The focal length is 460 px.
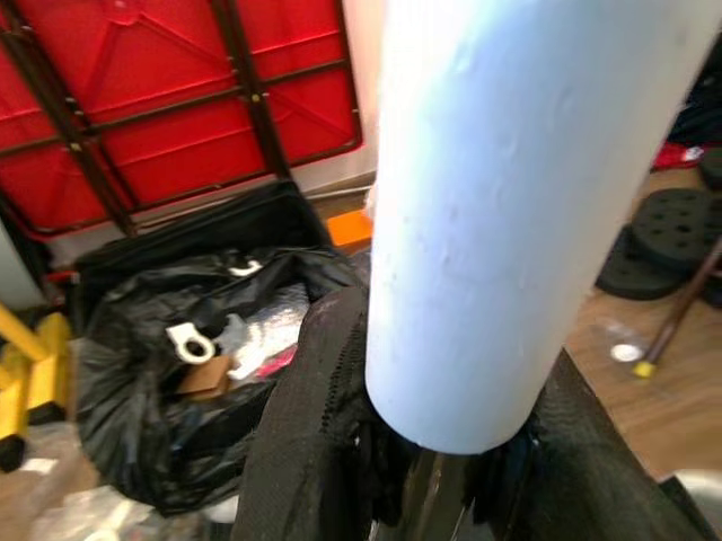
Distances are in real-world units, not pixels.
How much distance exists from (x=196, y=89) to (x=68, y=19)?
0.805ft

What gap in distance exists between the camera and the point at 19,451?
905mm

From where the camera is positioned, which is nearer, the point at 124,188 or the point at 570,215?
the point at 570,215

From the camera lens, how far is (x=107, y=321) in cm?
80.6

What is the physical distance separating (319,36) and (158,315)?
0.674 meters

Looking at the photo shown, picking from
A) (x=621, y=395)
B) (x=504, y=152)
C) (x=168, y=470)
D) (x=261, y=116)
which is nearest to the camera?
(x=504, y=152)

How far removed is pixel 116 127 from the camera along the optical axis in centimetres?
99.1

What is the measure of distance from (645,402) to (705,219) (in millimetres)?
459

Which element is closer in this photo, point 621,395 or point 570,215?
point 570,215

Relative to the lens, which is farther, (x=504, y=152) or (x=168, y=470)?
(x=168, y=470)

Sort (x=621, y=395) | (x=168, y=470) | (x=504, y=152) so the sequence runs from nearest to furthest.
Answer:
(x=504, y=152) < (x=168, y=470) < (x=621, y=395)

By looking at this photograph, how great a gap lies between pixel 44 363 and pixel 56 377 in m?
0.044

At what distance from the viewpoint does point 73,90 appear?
36.33 inches

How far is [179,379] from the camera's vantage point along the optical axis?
2.675 feet

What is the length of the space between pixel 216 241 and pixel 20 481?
1.952ft

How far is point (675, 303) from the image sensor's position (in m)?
0.944

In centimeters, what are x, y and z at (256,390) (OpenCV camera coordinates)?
(-16.4, 19.7, 71.8)

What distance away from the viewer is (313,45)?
1.001 meters

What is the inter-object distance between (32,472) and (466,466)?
106.1 centimetres

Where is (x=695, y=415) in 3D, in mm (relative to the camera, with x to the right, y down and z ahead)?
(590, 266, 809)

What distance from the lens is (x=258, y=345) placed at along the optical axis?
85.6 cm

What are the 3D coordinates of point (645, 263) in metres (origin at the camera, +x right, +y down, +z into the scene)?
(0.612, -0.003, 0.984)

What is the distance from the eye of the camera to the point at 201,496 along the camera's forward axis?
710 mm
